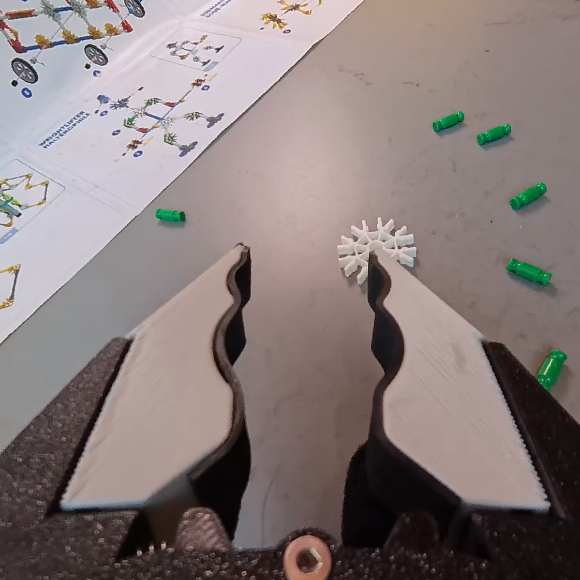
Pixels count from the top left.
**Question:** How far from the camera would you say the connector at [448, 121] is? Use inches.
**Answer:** 9.3 inches

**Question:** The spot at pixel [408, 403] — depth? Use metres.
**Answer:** 0.078 metres

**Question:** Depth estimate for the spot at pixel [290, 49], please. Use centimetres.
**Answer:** 32.9 centimetres

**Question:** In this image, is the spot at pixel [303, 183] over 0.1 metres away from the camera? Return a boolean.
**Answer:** true

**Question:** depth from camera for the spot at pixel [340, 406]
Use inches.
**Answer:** 6.6 inches

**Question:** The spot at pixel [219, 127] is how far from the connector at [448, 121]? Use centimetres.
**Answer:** 15.2 centimetres

